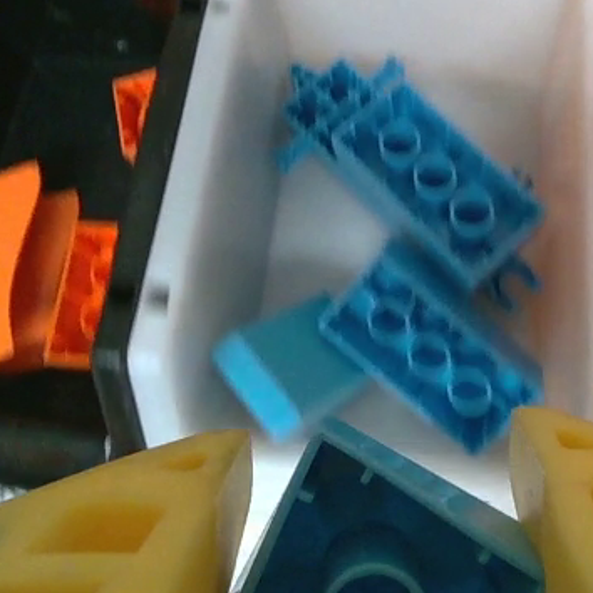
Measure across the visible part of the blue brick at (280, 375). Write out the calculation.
True size ≈ 3.2 cm
Opposite edges: (238, 395), (334, 350)
Size in pixels = sqrt((334 - 238)^2 + (395 - 350)^2) = 106 px
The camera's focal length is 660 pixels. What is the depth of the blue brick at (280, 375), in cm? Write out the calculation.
Depth = focal length * true size / size in pixels = 660 * 3.2 / 106 = 19.9 cm
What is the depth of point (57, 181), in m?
0.264
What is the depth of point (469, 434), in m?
0.197
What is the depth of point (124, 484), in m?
0.071
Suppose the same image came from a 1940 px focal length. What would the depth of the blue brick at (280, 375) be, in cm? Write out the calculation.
Depth = focal length * true size / size in pixels = 1940 * 3.2 / 106 = 58.6 cm
